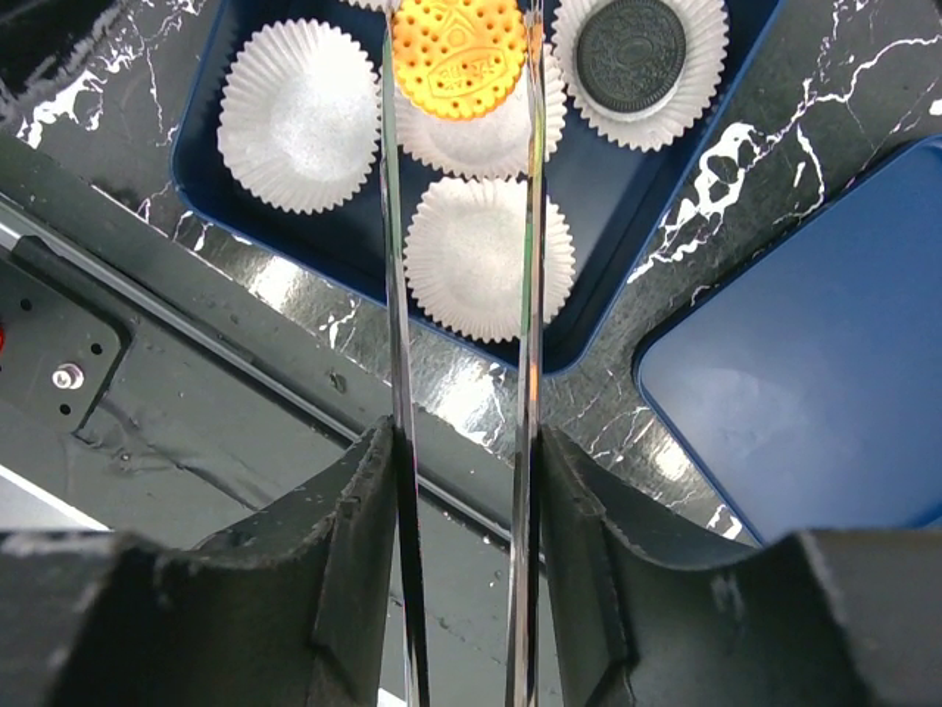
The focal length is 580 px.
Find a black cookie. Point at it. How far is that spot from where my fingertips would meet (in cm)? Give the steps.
Where the fingertips would meet: at (470, 435), depth ≈ 14.9 cm
Black cookie: at (630, 58), depth ≈ 24.6 cm
Forward = object depth - fingertip depth = 24.6 - 14.9 = 9.7 cm
Right of the fingertips ≈ 6.8 cm
Down from the fingertips ≈ -14.9 cm
Distance = √(forward² + right² + down²) = √(9.7² + 6.8² + (-14.9)²) = 19.0 cm
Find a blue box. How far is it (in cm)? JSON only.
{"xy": [588, 339], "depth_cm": 23.4}
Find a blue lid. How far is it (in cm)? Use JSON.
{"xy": [797, 398], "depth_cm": 29.6}
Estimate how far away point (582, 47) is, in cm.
24.5
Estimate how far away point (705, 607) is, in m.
0.047
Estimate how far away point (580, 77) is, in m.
0.249
